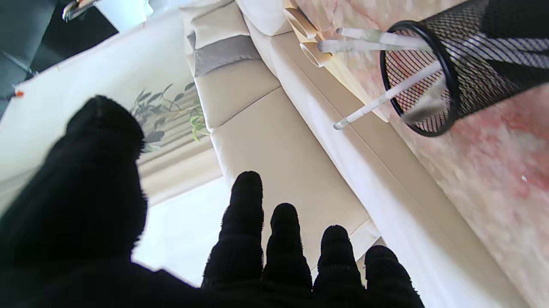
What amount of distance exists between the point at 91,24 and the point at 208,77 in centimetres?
365.7

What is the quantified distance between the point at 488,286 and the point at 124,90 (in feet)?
3.181

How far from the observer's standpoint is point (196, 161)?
551 millimetres

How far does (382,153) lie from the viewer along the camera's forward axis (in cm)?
46.1

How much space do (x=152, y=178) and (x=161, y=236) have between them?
147mm

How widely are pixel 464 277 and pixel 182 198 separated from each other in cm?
51.5

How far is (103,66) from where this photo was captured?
813 millimetres

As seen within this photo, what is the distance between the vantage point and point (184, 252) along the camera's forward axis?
17.05 inches

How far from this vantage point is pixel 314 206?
435 mm

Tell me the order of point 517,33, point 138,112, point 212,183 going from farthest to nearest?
point 138,112
point 212,183
point 517,33

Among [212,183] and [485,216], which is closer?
[485,216]

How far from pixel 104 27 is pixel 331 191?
13.830 ft

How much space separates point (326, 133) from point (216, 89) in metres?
0.340

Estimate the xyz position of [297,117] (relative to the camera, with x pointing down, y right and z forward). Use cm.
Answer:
(-9.6, 4.6, 55.9)

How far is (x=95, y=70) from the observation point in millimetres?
809

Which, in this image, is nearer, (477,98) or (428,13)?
(477,98)

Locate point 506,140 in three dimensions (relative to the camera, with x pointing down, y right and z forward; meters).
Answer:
(-0.019, 0.236, 0.239)

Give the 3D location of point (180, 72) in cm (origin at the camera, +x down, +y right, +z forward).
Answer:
(-26.8, -30.5, 73.5)

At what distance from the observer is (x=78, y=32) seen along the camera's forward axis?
9.584 ft

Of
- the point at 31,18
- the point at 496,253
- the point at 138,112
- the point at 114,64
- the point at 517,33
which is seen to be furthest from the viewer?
the point at 31,18

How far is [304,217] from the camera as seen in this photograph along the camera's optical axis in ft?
1.399

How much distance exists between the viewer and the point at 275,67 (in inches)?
25.81

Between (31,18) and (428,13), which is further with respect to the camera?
(31,18)
